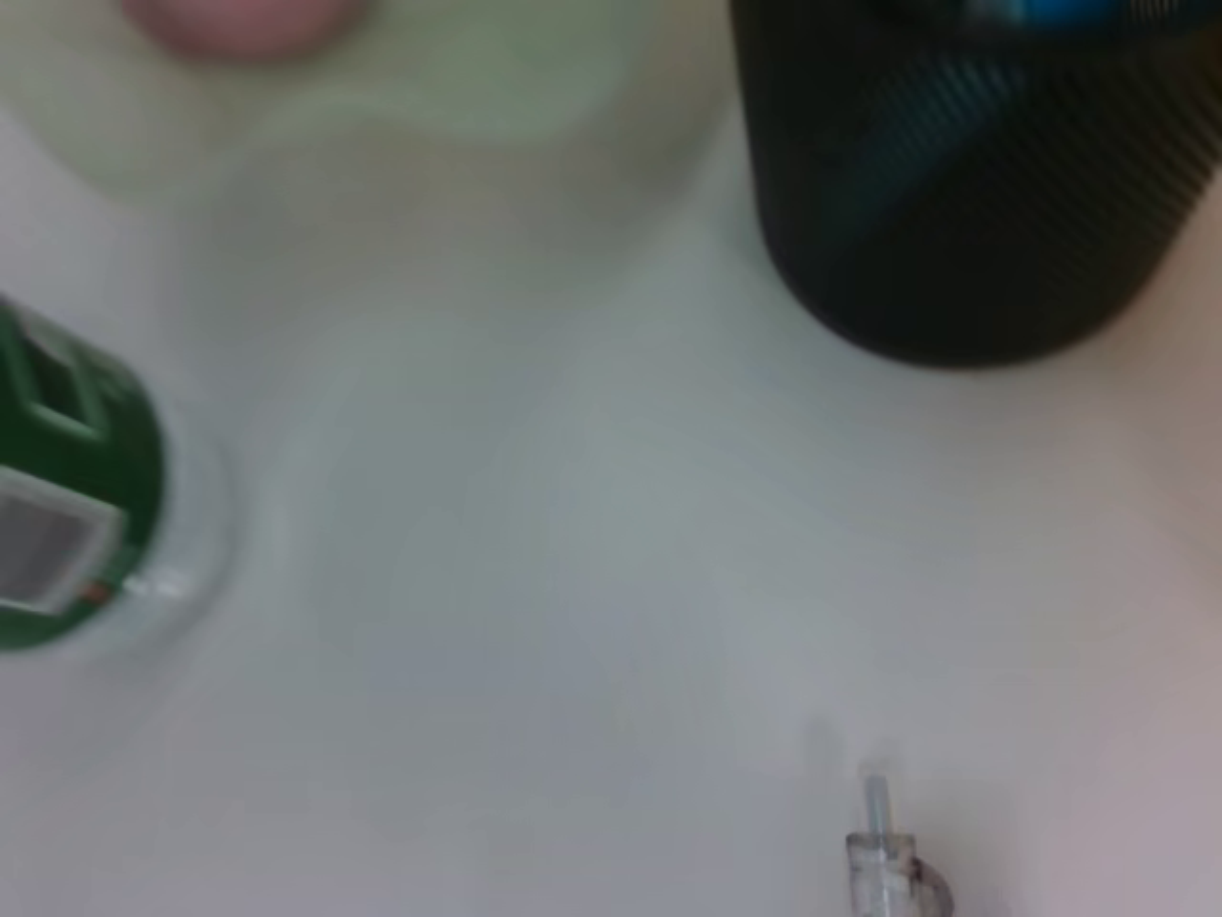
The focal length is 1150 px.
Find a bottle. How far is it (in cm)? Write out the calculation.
Location: (117, 539)
Opposite edges: (116, 360), (116, 648)
Size in pixels = 648 - 360 = 288 px
Physical size ≈ 5.4 cm
Depth = focal length · physical size / size in pixels = 1150 · 5.4 / 288 = 21.6 cm
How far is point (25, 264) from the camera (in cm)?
26.1
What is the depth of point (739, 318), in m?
0.229
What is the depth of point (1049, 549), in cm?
20.8
